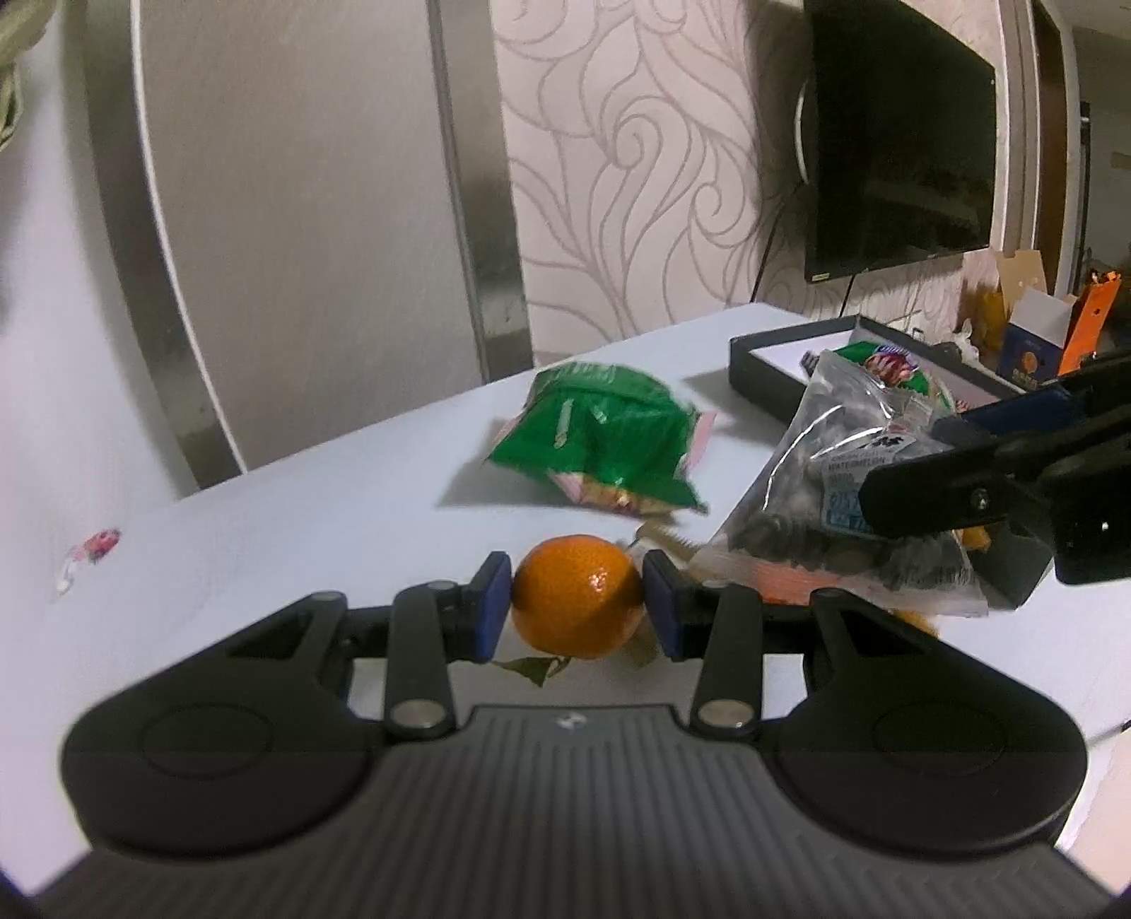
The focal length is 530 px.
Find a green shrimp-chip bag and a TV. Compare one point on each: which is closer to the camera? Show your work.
Green shrimp-chip bag: at (606, 432), depth ≈ 29.5 cm
TV: at (901, 170), depth ≈ 71.6 cm
Depths: 29.5 < 71.6
Closer: green shrimp-chip bag
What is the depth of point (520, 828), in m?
0.041
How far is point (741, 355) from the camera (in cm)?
39.7
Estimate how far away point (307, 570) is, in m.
0.280
